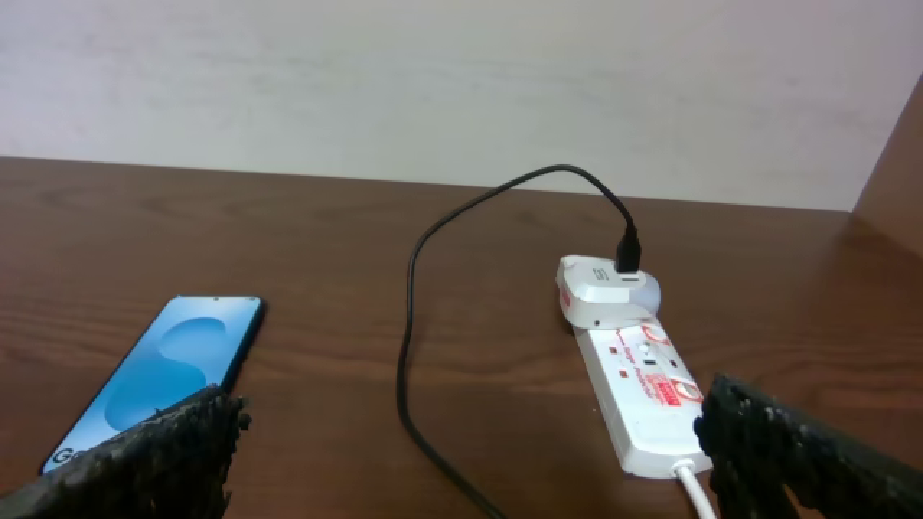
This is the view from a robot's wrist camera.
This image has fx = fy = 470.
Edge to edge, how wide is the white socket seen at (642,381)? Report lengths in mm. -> 62 mm
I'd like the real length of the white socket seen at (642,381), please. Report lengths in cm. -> 10.2 cm
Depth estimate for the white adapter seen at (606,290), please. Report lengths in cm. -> 33.0 cm
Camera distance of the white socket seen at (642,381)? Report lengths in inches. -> 11.9 in
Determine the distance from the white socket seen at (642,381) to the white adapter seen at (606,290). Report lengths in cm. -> 6.5 cm
